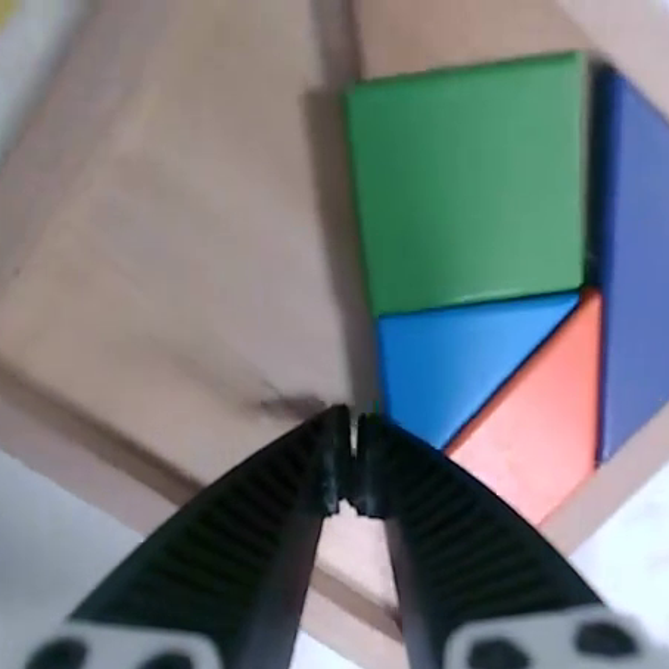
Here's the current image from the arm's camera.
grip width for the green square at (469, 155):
0.035 m
